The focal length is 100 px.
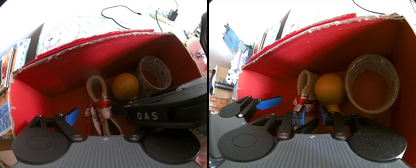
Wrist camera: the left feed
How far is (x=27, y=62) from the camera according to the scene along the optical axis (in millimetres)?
289

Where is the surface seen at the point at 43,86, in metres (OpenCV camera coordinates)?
(-0.114, 0.001, 0.149)

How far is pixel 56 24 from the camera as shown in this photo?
1.049 ft

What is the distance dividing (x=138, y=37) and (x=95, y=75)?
10.6 centimetres

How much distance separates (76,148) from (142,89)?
17.0cm

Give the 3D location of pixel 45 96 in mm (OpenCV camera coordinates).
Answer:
(-137, 23, 183)

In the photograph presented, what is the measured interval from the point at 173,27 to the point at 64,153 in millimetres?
645

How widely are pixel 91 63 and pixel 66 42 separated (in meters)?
0.197

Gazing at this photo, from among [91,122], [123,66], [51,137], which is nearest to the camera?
[51,137]

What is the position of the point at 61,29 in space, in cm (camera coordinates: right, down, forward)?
(-18.2, -22.6, 30.4)

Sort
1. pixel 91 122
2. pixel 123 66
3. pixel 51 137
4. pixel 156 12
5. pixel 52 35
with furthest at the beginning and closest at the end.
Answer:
pixel 156 12, pixel 52 35, pixel 123 66, pixel 91 122, pixel 51 137

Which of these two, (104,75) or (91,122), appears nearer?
(91,122)

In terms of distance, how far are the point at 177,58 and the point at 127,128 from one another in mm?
177

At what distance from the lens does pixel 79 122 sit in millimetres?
188

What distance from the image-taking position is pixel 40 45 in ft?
0.885

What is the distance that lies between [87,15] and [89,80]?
0.355 metres

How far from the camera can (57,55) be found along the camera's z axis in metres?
0.102

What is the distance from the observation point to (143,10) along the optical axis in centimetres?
41.1

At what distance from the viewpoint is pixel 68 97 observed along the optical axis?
206mm

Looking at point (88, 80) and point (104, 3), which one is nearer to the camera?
point (88, 80)

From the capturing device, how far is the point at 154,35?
0.132 metres

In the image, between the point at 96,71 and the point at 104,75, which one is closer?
the point at 96,71

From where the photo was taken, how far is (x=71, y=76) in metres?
0.162
